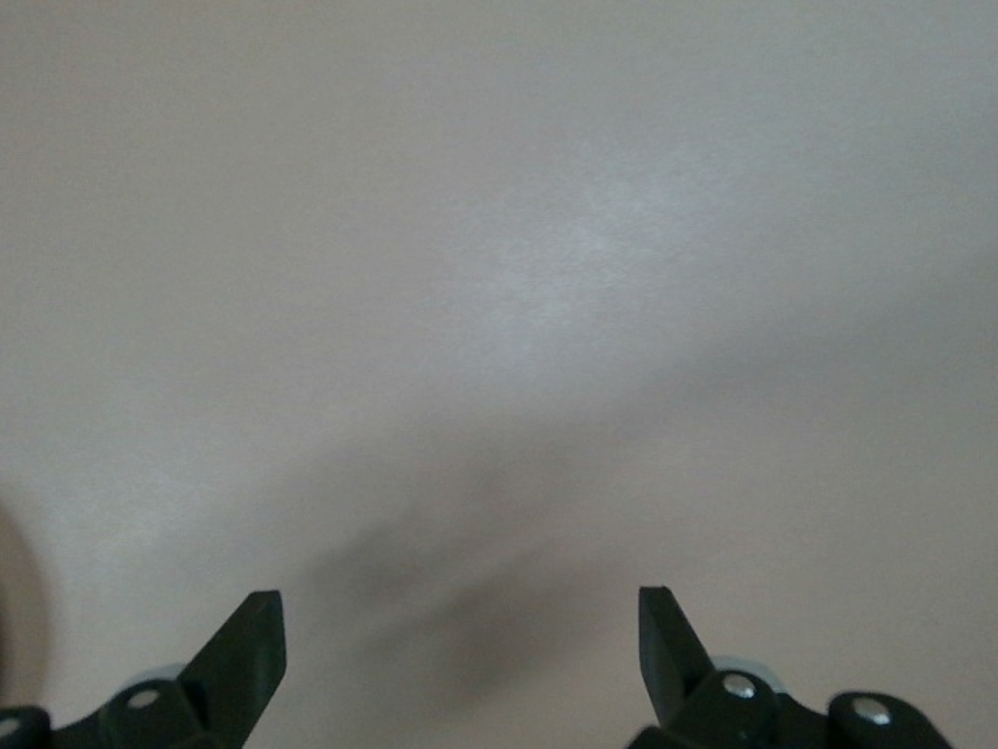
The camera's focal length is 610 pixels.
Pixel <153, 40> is 0 mm above the table.
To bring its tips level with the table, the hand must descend 134 mm.
